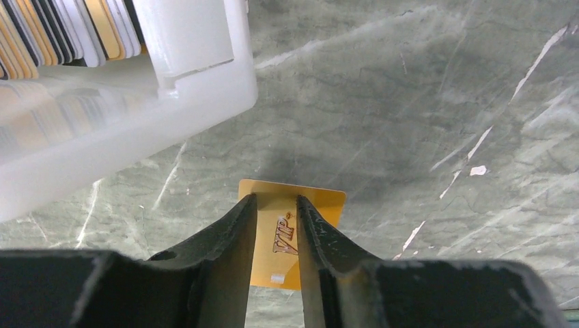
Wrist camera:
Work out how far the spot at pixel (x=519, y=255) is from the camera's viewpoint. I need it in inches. 6.7 inches
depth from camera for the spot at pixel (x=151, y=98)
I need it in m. 0.071 metres
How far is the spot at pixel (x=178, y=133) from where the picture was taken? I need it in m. 0.073 metres
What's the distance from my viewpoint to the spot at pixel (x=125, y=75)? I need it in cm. 9.1 centimetres
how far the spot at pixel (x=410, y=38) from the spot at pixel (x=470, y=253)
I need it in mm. 132 millimetres
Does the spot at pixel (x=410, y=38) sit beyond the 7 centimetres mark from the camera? yes
